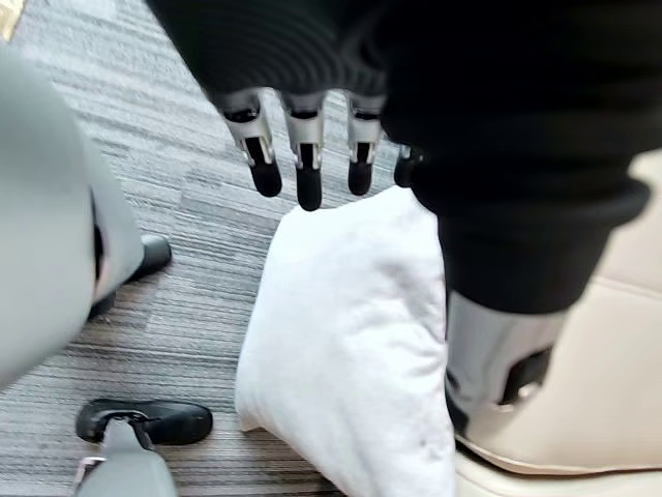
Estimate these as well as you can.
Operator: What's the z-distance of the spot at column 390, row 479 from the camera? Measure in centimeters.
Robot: 26.3
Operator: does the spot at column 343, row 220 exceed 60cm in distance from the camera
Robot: Nope
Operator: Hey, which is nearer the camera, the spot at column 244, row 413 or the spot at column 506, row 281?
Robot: spot at column 506, row 281
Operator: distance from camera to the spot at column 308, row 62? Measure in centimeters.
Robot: 6.5
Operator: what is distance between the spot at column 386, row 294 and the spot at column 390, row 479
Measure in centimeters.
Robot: 16.0
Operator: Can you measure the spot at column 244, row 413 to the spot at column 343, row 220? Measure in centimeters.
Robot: 35.1
